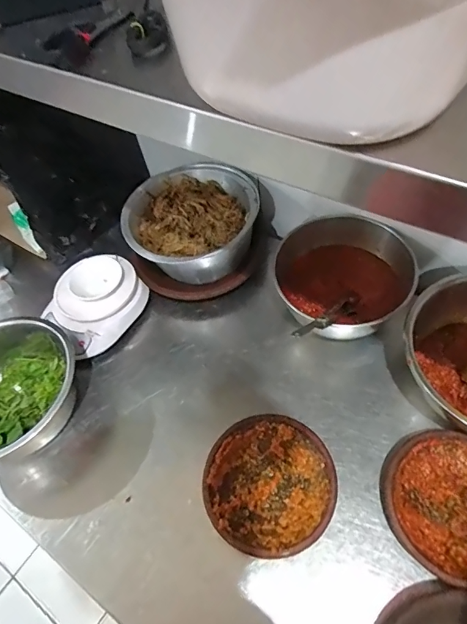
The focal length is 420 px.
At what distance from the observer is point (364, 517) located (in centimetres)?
53.1

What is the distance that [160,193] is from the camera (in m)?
0.749

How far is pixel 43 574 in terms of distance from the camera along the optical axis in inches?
55.14

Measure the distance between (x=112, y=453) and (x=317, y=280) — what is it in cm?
43.0

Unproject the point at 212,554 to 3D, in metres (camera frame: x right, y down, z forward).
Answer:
(-0.025, 0.295, 0.529)

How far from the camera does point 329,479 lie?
533 millimetres

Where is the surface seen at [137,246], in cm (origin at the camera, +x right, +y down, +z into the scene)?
(-15.9, -10.9, 69.0)

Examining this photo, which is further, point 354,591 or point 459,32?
point 354,591

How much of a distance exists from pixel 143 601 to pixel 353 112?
0.557 meters

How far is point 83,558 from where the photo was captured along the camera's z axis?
1.778 feet

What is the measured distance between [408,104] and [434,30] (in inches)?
1.46

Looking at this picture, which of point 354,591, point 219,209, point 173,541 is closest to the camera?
point 354,591

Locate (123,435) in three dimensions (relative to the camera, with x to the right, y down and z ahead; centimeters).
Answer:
(-17.5, 19.6, 68.6)

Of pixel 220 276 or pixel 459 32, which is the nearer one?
pixel 459 32

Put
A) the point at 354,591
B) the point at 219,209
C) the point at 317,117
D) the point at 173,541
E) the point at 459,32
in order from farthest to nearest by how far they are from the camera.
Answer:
the point at 219,209
the point at 173,541
the point at 354,591
the point at 317,117
the point at 459,32

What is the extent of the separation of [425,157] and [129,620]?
0.612 m

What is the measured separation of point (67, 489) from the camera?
2.157ft

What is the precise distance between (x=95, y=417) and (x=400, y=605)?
1.525 ft

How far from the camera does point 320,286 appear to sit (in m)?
0.675

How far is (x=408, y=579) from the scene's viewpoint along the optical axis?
488 mm

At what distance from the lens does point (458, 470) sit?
53.2cm

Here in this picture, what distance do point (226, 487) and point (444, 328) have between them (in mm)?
400

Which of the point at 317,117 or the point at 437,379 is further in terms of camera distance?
the point at 437,379
